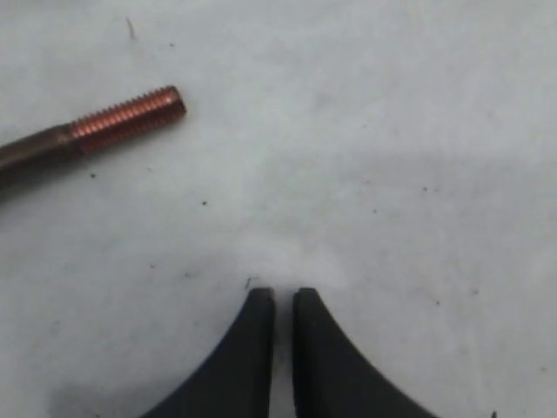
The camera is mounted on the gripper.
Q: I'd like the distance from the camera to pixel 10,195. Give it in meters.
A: 0.107
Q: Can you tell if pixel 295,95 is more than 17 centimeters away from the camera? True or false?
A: false
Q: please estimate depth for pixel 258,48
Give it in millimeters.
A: 114
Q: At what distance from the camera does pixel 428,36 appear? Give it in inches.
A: 4.7
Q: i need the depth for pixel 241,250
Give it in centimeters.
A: 11.5
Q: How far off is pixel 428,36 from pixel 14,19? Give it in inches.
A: 4.3
